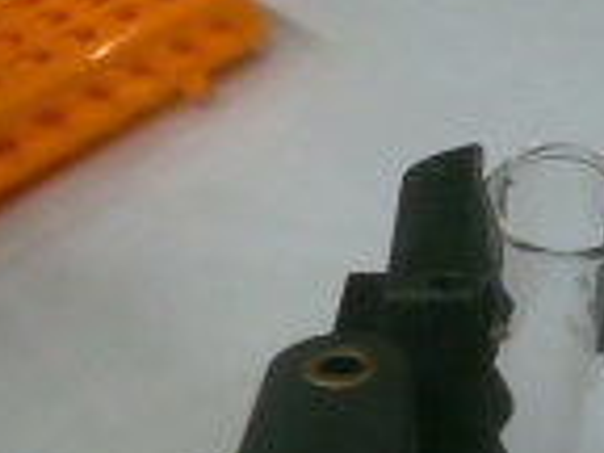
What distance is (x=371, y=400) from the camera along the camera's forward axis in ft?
0.223

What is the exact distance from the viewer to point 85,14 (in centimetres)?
40.4

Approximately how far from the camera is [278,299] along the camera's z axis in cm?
33.7

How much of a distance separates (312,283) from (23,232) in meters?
0.123

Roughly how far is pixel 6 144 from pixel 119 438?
143 millimetres

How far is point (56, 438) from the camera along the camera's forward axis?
31.2 cm

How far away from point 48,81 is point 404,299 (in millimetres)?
324

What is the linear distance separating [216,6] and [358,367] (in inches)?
13.87

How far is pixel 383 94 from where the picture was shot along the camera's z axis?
1.354ft

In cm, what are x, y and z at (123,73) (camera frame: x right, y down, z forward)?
(-7.6, -6.7, 41.3)

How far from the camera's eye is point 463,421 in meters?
0.077

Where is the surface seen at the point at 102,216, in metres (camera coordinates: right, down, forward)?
(-0.077, -0.005, 0.384)

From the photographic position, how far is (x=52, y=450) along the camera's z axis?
0.309 metres

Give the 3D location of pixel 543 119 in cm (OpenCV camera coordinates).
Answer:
(10.5, -4.6, 38.4)

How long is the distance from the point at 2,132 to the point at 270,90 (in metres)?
0.114

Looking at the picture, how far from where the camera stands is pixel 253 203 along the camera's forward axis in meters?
0.375

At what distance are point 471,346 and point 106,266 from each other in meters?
0.302

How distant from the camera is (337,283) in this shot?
0.338m
